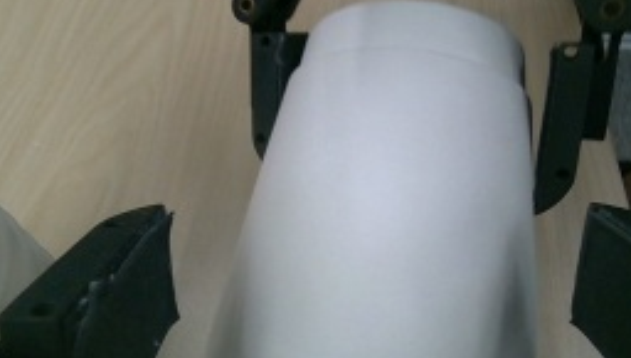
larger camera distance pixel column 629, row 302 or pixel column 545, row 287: pixel column 545, row 287
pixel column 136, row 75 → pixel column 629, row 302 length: 275 mm
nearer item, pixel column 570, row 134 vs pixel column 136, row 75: pixel column 570, row 134
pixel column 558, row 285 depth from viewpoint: 205 mm
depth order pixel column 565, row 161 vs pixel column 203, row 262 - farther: pixel column 203, row 262
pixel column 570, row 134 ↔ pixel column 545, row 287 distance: 103 mm
